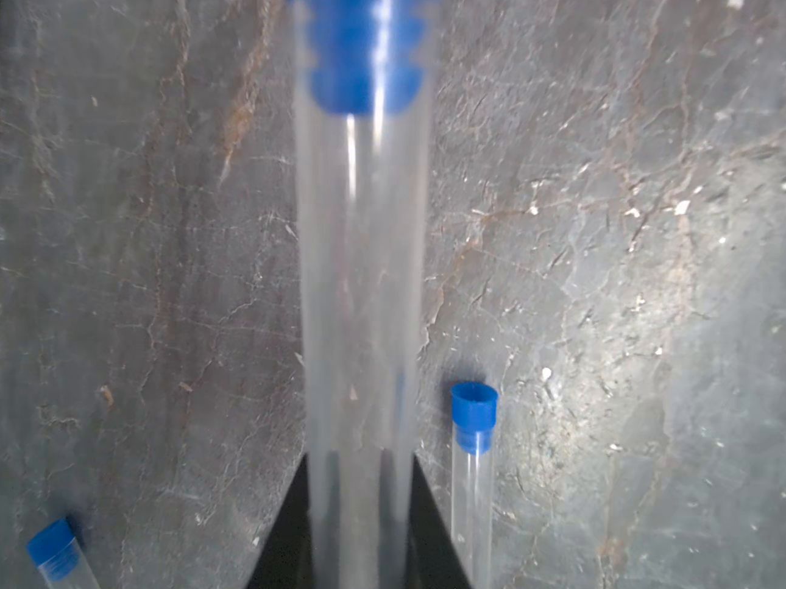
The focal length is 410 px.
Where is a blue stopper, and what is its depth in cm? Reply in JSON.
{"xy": [52, 548], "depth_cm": 18.2}
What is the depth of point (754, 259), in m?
0.14
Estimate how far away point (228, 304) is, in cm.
17.1
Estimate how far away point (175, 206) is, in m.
0.17
